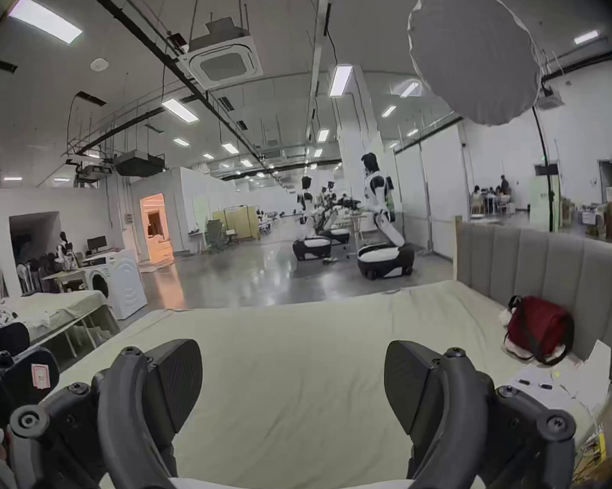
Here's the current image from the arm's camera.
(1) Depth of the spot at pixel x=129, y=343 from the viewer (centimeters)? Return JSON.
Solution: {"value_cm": 81.8}
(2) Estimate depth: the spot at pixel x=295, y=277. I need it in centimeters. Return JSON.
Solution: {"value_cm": 327.6}
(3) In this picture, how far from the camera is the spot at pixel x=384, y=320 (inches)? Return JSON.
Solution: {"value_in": 35.1}
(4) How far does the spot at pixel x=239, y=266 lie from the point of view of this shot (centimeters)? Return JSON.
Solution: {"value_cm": 443.1}
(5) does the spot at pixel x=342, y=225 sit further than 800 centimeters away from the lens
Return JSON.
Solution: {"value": false}
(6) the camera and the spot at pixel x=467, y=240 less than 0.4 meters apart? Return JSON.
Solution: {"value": false}
